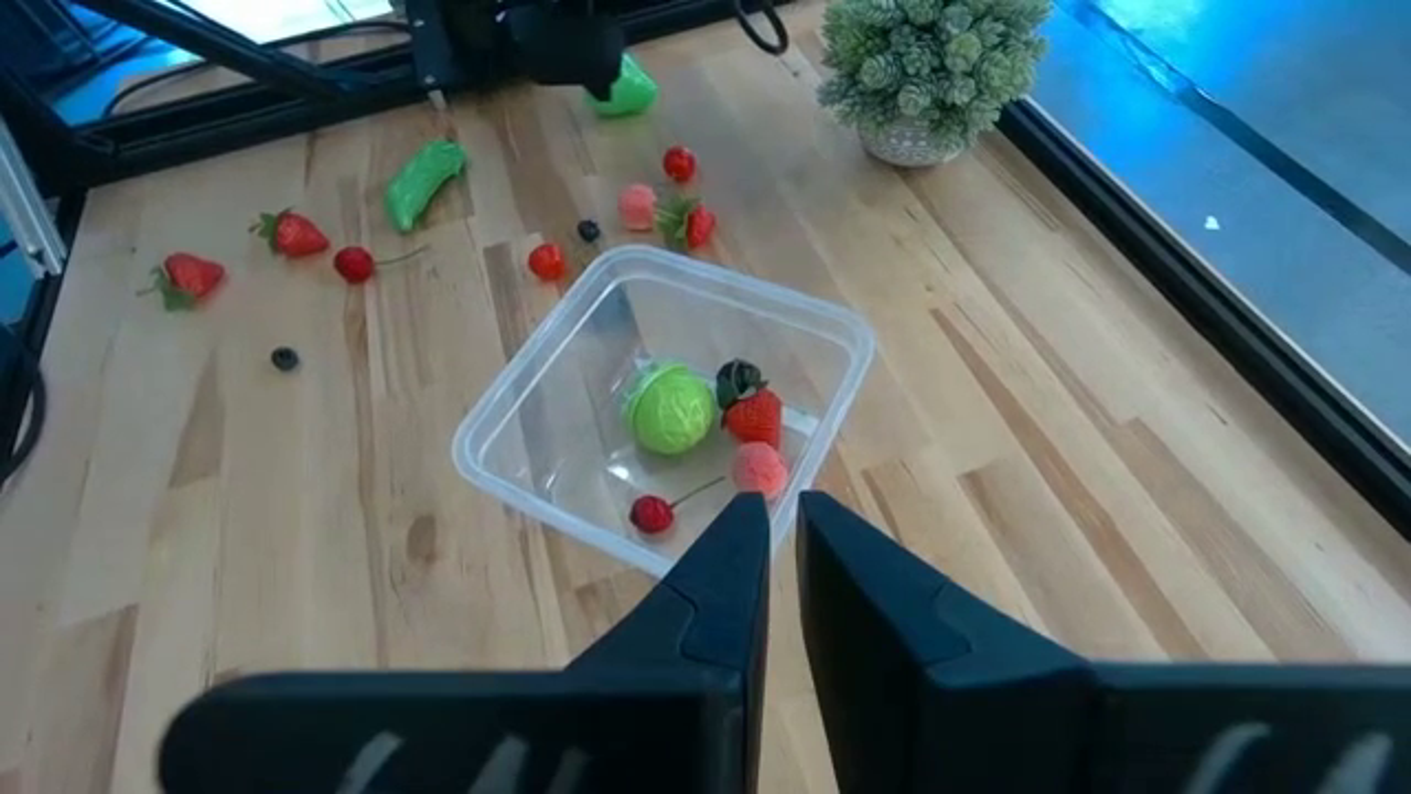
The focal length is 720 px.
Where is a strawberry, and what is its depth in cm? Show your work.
Pixel: (292, 232)
Edge pixels: (267, 214), (313, 252)
Size in pixels = √((313 - 267)² + (252 - 214)²) = 60 px
True size ≈ 4.6 cm
Distance = focal length × true size / size in pixels = 720 × 4.6 / 60 = 55.2 cm
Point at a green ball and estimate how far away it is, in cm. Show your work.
Pixel: (669, 400)
Edge pixels: (670, 365), (670, 453)
Size in pixels = 453 - 365 = 88 px
True size ≈ 4.9 cm
Distance = focal length × true size / size in pixels = 720 × 4.9 / 88 = 40.1 cm
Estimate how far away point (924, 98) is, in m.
0.446
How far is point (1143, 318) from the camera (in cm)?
44.7
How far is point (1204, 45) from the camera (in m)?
2.031
